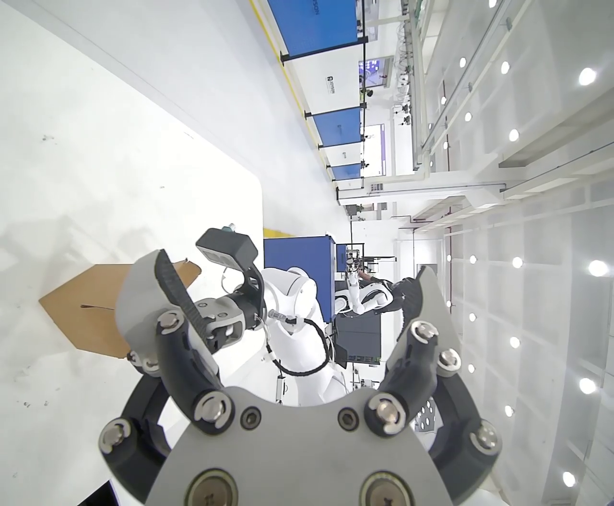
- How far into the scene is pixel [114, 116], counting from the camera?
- about 0.3 m
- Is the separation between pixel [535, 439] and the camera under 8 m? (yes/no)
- yes
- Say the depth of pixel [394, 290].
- about 2.5 m
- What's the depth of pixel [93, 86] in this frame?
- about 0.3 m
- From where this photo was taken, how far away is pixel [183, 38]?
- about 1.3 m
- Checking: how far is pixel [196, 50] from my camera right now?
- about 1.4 m
